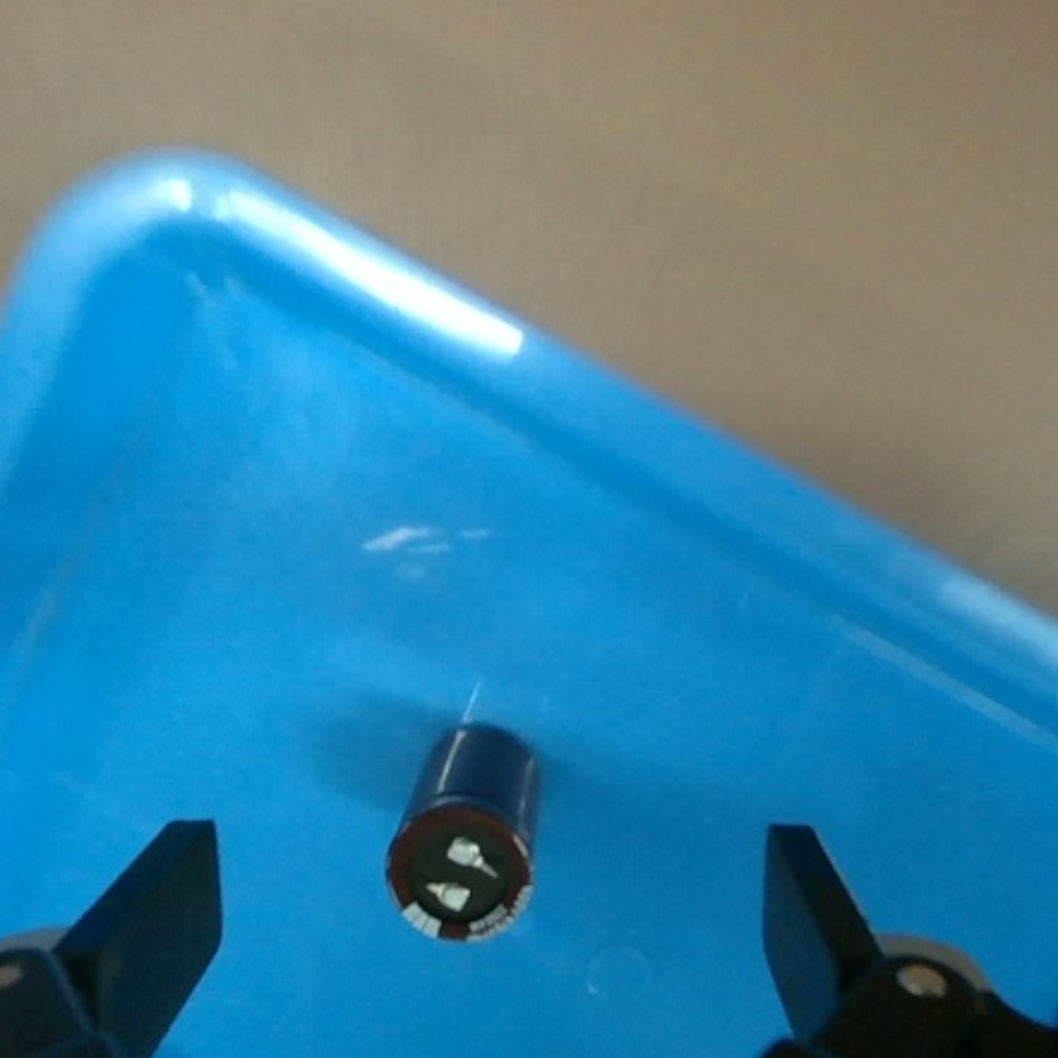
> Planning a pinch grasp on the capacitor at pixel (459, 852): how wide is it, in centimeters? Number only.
2.7
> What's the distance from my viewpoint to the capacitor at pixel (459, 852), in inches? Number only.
7.5
